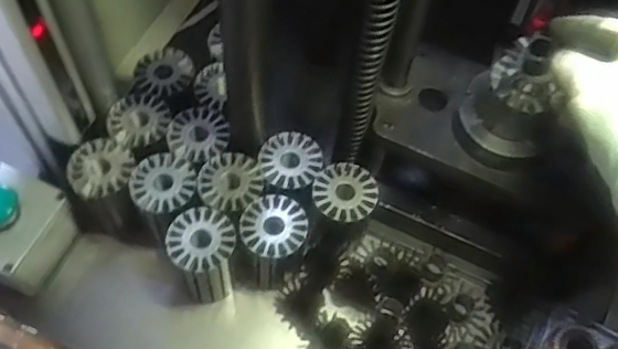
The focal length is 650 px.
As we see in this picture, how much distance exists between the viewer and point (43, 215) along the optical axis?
0.537m

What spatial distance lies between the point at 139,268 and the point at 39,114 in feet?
0.522

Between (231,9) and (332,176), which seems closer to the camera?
(231,9)

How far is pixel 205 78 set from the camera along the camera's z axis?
0.585 metres

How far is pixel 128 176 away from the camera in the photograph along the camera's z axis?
1.761 ft

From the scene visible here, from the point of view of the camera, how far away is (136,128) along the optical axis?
56.1 cm

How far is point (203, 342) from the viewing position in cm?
55.3

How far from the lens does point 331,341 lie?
21.51 inches

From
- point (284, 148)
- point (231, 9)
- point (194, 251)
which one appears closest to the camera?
point (231, 9)

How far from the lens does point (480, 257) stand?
23.17 inches

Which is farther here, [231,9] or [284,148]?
[284,148]

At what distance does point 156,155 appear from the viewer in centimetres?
54.6

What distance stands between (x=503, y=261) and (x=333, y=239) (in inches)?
6.02

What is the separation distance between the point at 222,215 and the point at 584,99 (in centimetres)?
28.0

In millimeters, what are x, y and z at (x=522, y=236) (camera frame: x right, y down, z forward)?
(188, 55, 574)

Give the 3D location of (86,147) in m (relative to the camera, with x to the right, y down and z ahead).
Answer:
(-0.185, -0.023, 0.543)

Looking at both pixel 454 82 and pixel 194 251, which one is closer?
pixel 194 251

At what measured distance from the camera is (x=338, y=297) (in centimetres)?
57.4

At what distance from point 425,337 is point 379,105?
0.650 feet

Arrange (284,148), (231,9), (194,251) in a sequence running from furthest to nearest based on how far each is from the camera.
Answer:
(284,148) > (194,251) > (231,9)

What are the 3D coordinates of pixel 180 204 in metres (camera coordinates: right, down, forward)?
(-0.103, 0.024, 0.523)

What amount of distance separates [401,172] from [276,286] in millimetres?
157

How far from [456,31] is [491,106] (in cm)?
50.5
